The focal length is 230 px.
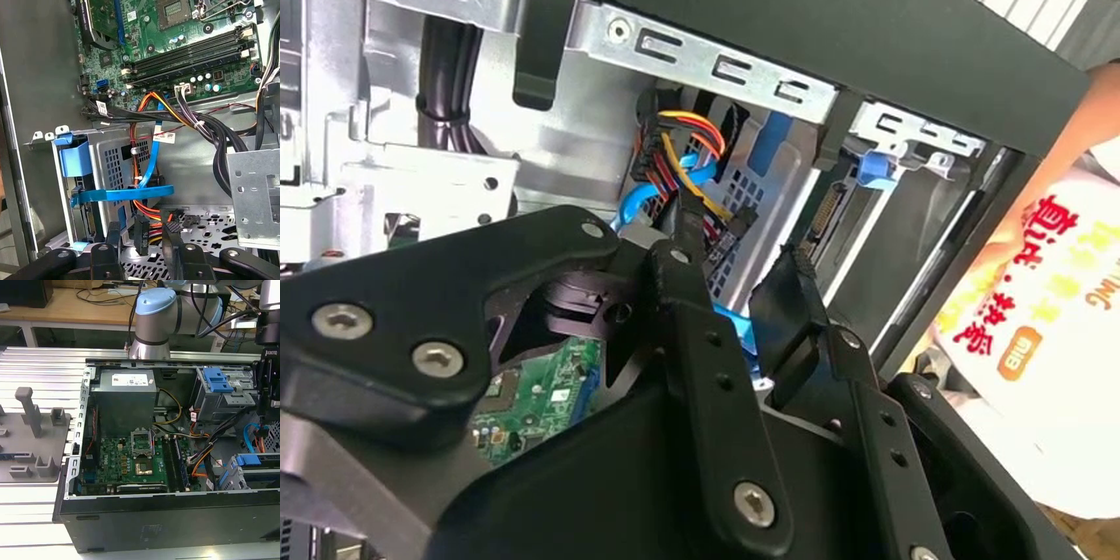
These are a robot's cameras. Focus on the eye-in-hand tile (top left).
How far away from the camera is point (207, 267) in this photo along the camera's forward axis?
0.312ft

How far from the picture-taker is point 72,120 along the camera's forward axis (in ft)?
1.08

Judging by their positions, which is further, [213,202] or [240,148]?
[213,202]

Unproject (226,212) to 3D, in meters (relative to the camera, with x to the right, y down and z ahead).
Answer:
(0.111, 0.094, 0.302)

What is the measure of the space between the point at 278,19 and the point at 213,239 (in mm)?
234

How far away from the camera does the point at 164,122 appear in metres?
0.29

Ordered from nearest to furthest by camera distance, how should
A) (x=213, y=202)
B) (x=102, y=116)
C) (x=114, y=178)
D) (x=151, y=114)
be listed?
(x=114, y=178) → (x=151, y=114) → (x=102, y=116) → (x=213, y=202)

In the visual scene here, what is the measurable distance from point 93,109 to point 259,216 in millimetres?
214

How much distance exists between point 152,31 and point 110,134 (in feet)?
0.52

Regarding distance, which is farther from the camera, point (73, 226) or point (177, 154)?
point (177, 154)

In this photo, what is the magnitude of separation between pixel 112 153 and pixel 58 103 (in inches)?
4.76

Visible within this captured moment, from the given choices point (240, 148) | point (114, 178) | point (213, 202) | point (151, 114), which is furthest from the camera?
point (213, 202)

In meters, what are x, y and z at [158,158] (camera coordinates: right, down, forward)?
(0.027, 0.028, 0.342)

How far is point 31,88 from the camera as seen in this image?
10.32 inches

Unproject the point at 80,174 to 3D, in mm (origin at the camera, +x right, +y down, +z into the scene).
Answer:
(-53, 31, 205)

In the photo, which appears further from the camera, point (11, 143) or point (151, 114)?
point (151, 114)

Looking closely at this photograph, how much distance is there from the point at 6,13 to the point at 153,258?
0.29m

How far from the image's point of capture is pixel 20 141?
9.07 inches

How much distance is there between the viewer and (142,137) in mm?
295

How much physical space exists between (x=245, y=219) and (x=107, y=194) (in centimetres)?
9.2

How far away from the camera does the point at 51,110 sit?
29.1 cm

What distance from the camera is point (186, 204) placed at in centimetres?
33.4

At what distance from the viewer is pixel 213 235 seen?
252mm
